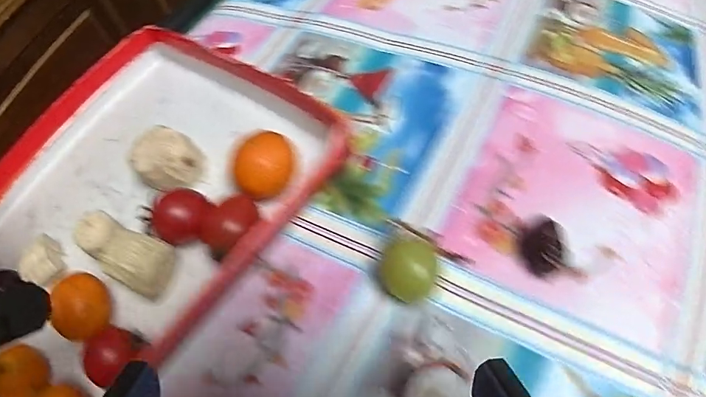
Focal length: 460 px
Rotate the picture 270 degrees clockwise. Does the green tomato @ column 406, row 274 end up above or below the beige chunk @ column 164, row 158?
Above
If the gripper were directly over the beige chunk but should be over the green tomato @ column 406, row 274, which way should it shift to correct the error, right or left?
Right
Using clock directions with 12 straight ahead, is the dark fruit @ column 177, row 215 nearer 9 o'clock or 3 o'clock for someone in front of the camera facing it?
3 o'clock
